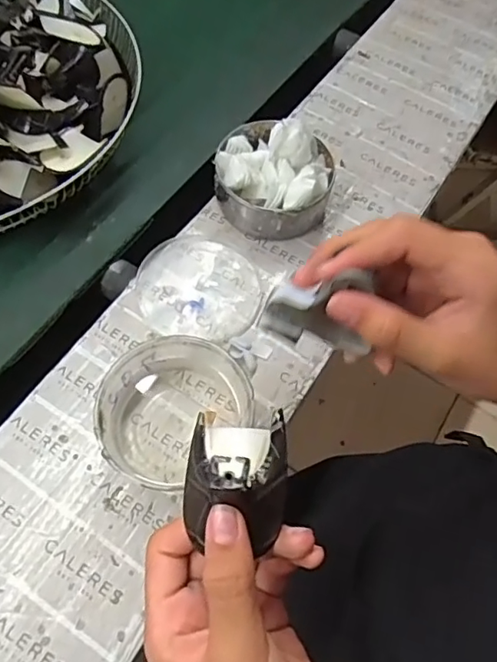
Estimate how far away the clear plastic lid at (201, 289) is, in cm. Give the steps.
Opposite edges: (134, 288), (267, 288)
Physical span ≈ 12.8 cm
Apparent span = 267 - 134 = 133 px
Focal length ≈ 550 px
Depth = focal length * physical span / apparent span = 550 * 12.8 / 133 = 52.9 cm
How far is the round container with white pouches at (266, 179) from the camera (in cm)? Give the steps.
Opposite edges: (272, 120), (272, 241)
Physical span ≈ 12.1 cm
Apparent span = 241 - 120 = 121 px
Depth = focal length * physical span / apparent span = 550 * 12.1 / 121 = 55.0 cm
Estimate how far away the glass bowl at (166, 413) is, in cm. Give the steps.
Opposite edges: (107, 460), (227, 352)
Physical span ≈ 12.9 cm
Apparent span = sqrt((227 - 107)^2 + (460 - 352)^2) = 161 px
Depth = focal length * physical span / apparent span = 550 * 12.9 / 161 = 44.1 cm
